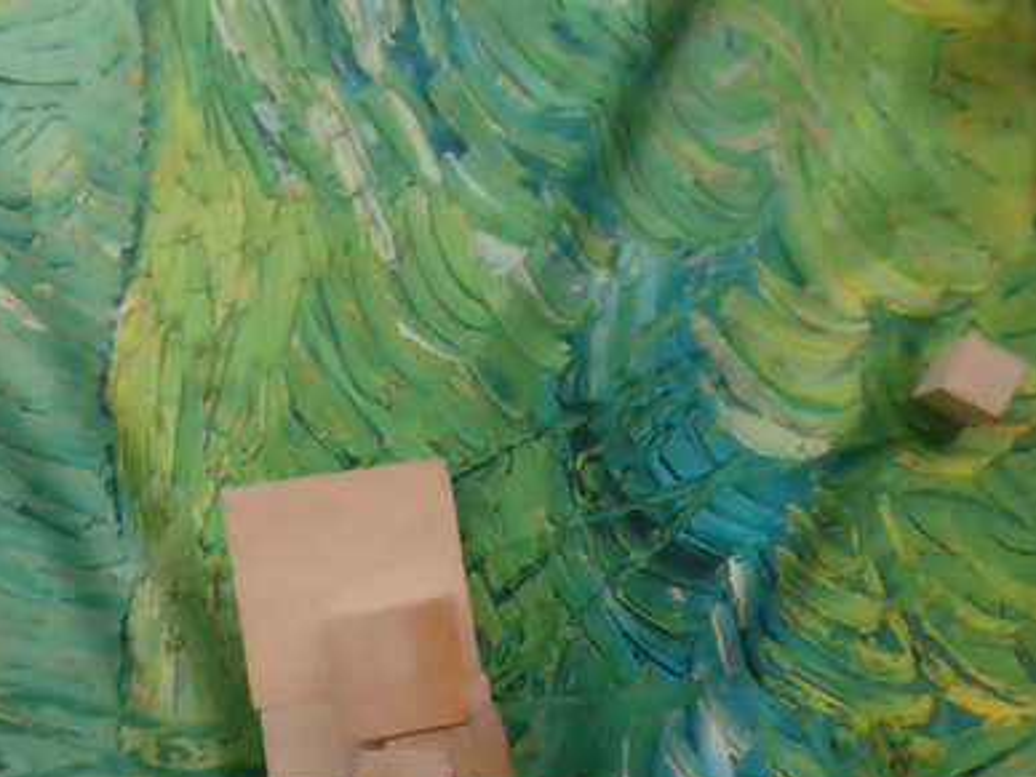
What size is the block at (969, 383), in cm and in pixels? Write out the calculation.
Physical size ≈ 2.6 cm
Opposite edges: (950, 418), (992, 343)
Size in pixels = sqrt((992 - 950)^2 + (418 - 343)^2) = 86 px
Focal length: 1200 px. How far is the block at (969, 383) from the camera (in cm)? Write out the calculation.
Depth = focal length * physical size / size in pixels = 1200 * 2.6 / 86 = 36.3 cm
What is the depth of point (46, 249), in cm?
37.7
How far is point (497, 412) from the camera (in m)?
0.382
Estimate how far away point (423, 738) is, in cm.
28.8
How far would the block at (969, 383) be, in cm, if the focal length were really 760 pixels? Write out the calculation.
Depth = focal length * physical size / size in pixels = 760 * 2.6 / 86 = 23.0 cm
